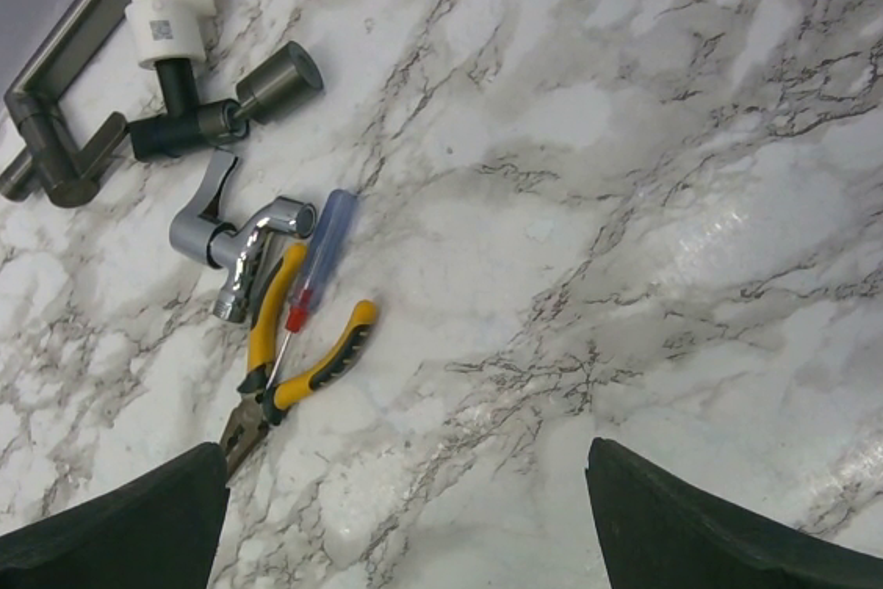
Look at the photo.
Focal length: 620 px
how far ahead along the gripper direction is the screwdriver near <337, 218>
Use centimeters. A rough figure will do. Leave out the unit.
20

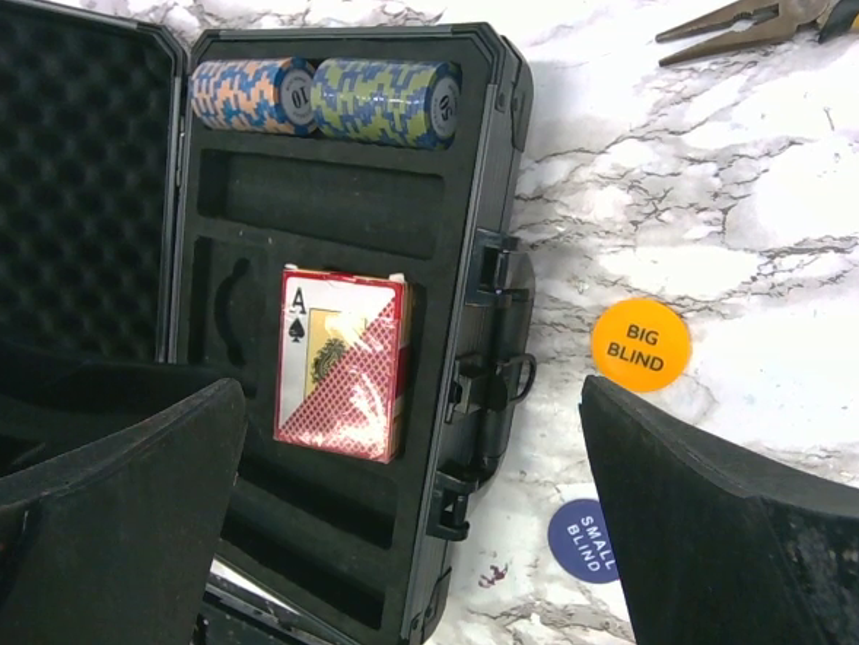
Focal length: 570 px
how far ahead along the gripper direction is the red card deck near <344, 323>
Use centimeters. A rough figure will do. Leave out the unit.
10

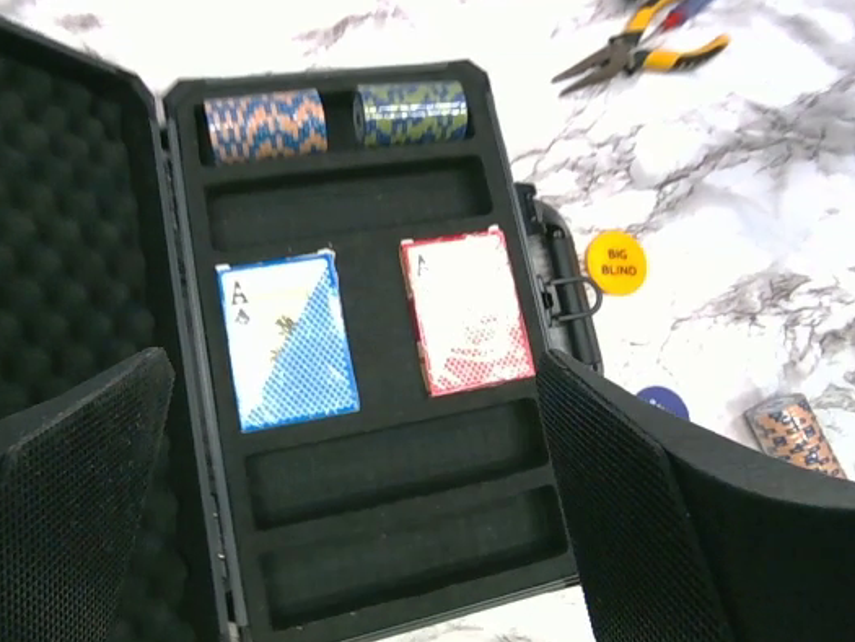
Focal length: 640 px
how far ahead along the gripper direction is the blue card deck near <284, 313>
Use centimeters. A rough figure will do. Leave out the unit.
13

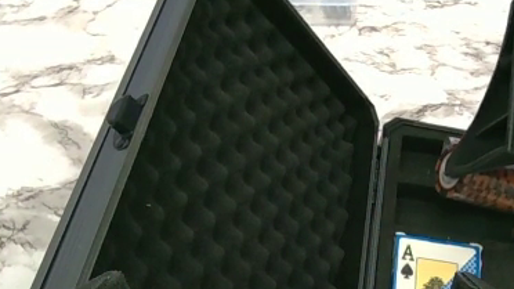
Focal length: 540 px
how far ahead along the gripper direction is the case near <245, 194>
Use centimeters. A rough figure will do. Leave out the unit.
15

